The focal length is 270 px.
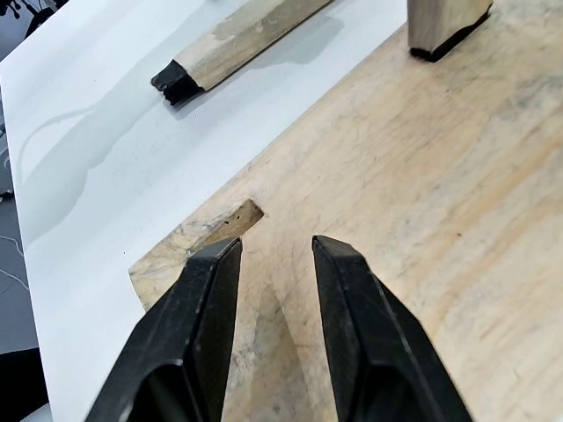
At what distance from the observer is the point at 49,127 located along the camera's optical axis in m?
0.28

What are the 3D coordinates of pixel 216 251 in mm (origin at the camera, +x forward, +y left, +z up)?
(82, 19, -7)

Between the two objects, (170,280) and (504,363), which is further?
(170,280)

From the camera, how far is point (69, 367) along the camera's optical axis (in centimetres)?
15.3

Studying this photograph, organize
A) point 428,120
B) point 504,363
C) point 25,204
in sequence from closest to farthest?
point 504,363
point 428,120
point 25,204

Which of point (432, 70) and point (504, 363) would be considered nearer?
point (504, 363)

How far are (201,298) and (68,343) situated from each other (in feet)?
0.51

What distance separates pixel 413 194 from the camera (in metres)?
0.12

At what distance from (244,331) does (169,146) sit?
0.16 meters

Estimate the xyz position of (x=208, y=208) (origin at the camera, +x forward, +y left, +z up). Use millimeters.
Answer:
(145, 38, 10)

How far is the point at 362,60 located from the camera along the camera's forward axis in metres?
0.15

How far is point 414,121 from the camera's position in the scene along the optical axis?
0.13 metres

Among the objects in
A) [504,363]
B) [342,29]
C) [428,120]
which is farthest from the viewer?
[342,29]

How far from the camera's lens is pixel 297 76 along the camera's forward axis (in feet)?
0.62

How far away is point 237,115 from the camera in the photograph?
195 mm

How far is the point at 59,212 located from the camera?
0.715 ft

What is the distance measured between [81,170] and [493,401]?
30.1 centimetres

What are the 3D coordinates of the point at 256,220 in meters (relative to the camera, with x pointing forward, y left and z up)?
(0.140, 0.012, 0.004)

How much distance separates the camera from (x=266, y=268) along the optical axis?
123 mm

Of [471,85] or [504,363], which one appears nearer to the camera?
[504,363]

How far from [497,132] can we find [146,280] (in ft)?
0.58

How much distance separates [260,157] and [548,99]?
0.13 meters

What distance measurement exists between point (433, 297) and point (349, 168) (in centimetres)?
6.7
